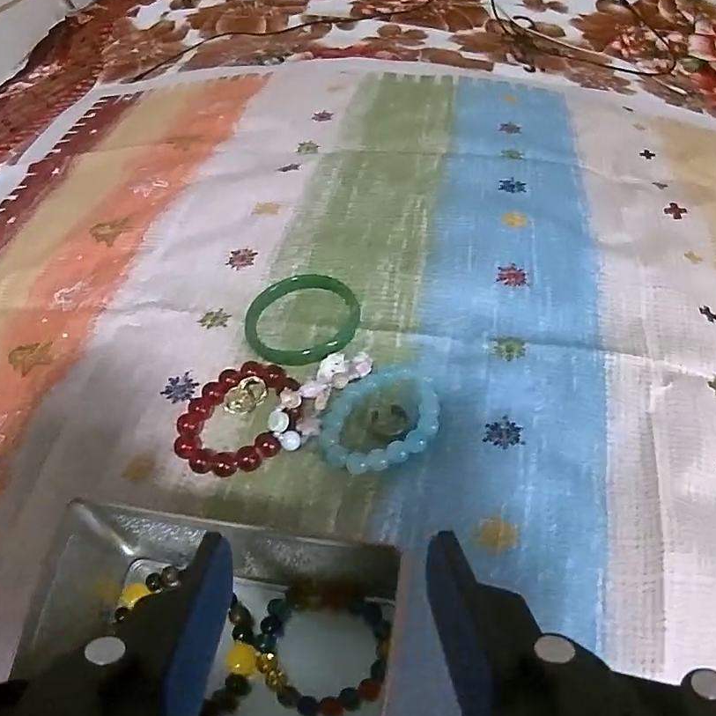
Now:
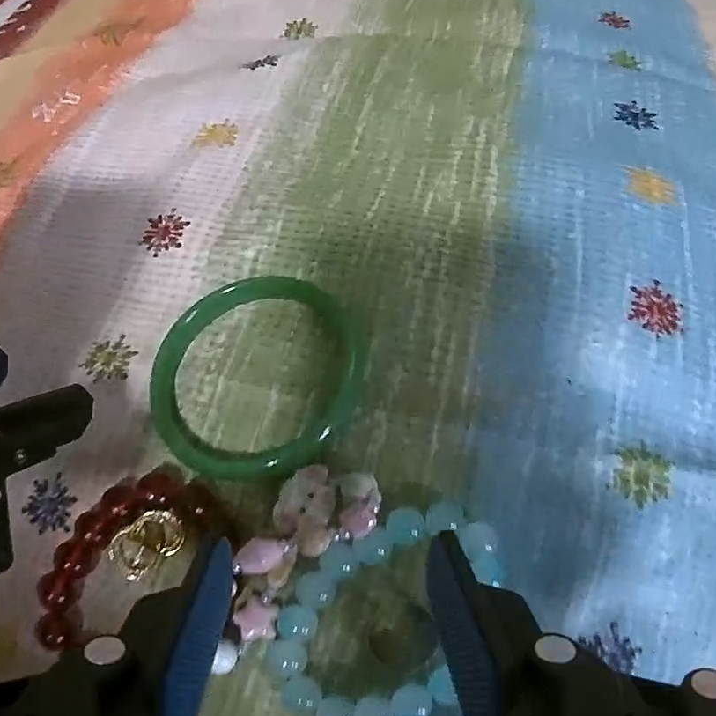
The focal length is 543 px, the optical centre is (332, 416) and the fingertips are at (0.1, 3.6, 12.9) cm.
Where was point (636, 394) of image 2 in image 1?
[504, 314]
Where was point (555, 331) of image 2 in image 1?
[459, 290]
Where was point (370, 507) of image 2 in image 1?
[367, 365]
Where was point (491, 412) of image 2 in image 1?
[426, 328]
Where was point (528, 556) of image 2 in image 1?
[451, 386]
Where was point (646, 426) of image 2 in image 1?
[511, 328]
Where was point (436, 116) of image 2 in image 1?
[394, 195]
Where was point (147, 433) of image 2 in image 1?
[241, 349]
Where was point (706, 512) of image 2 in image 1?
[550, 362]
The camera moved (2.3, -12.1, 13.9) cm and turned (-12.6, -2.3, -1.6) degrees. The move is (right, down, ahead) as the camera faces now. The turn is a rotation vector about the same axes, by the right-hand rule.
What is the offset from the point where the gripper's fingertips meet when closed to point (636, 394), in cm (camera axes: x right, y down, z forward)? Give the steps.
Match in image 1: (504, 314)
Lens distortion: noticeable, but triangulation still works here
With the camera's turn undone = (504, 314) rotated by (12.6, 2.3, 1.6) degrees = (546, 186)
Parallax in y = 186 - 394 = -208 px
Pixels from centre = 186 - 416 = -230 px
Depth = (focal length * move down - pixels from centre * move ahead) / parallax = (543 * (-12.1) - (-230) * 13.9) / (-208) = (-6570.3 - (-3197)) / (-208) = -3373.3 / (-208) = 16.2 cm
Right of the camera ≈ 10.2 cm
Down from the camera ≈ -0.8 cm
From the fingertips = (right, down, depth) - fingertips = (10.2, -0.8, 16.2) - (0.1, 3.6, 12.9) = (10.1, -4.4, 3.3) cm
Would closing now pinch that exact spot? no
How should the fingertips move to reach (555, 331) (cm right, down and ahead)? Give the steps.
Match in image 1: (459, 290)
Lens distortion: noticeable, but triangulation still works here
With the camera's turn undone = (459, 290) rotated by (12.6, 2.3, 1.6) degrees = (499, 157)
Parallax in y = 157 - 331 = -174 px
Pixels from centre = 157 - 416 = -259 px
Depth = (focal length * move down - pixels from centre * move ahead) / parallax = (543 * (-12.1) - (-259) * 13.9) / (-174) = (-6570.3 - (-3600.1)) / (-174) = -2970.2 / (-174) = 17.1 cm
Right of the camera ≈ 7.5 cm
Down from the camera ≈ -2.9 cm
From the fingertips = (right, down, depth) - fingertips = (7.5, -2.9, 17.1) - (0.1, 3.6, 12.9) = (7.4, -6.5, 4.2) cm
Would closing now pinch that exact spot? no
